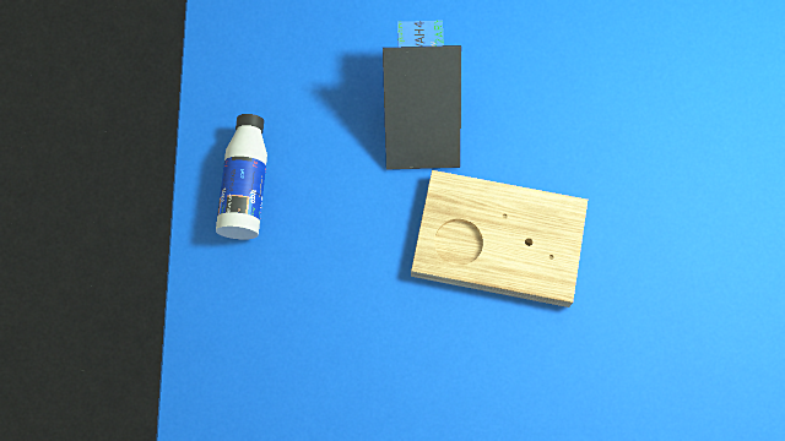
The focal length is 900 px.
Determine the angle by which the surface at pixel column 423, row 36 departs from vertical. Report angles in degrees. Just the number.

90

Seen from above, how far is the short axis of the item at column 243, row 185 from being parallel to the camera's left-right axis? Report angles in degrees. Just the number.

4

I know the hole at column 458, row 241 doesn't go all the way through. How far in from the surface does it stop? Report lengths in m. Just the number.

0.008

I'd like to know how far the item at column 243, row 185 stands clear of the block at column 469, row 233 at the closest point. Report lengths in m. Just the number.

0.165

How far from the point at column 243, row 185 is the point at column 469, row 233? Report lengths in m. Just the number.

0.243

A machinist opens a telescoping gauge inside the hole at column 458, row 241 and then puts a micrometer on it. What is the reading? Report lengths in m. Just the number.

0.051

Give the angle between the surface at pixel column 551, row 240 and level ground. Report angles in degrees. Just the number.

0

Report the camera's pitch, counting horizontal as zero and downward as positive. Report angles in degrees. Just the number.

71

